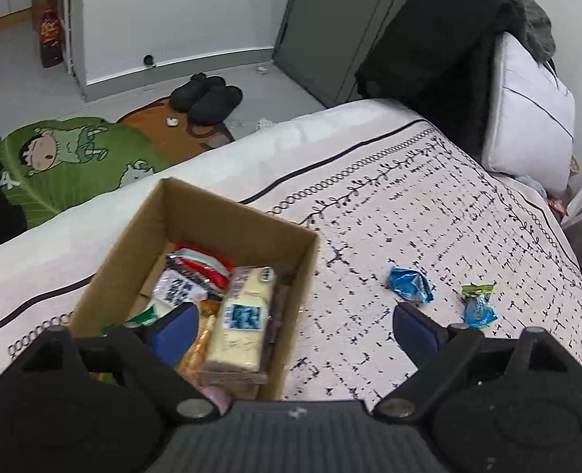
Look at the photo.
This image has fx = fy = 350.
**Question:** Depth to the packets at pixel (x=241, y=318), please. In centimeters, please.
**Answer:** 28.1 centimeters

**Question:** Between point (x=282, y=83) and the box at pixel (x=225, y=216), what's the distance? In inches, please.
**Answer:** 52.1 inches

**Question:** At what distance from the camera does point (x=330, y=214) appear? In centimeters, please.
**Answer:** 43.8 centimeters

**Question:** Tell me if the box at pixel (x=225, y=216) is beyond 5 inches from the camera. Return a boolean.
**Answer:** True

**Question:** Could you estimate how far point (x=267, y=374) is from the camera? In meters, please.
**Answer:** 0.249 meters

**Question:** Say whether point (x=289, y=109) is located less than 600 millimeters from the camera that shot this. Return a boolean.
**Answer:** False

